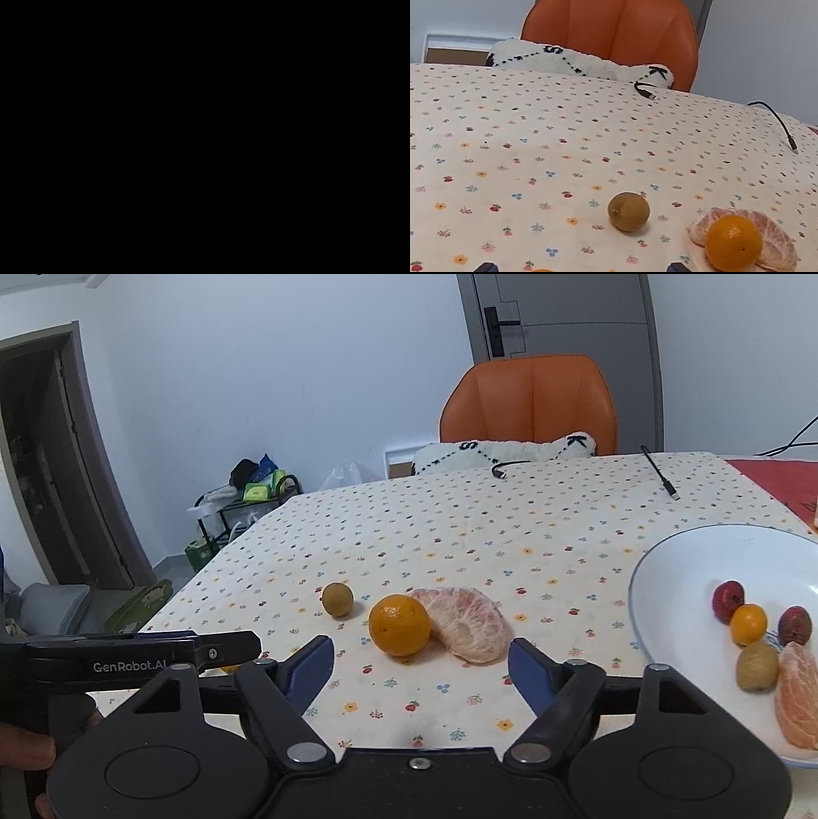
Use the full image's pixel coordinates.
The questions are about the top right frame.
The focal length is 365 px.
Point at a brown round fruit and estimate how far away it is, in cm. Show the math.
Location: (629, 211)
Endpoints: (608, 208), (648, 216)
Size in pixels = √((648 − 608)² + (216 − 208)²) = 41 px
Physical size ≈ 2.8 cm
Distance = focal length × physical size ÷ size in pixels = 365 × 2.8 ÷ 41 = 24.9 cm
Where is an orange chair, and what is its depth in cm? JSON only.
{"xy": [612, 28], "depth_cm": 96.7}
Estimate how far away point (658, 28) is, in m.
0.93
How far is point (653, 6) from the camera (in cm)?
93.4
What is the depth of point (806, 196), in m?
0.36
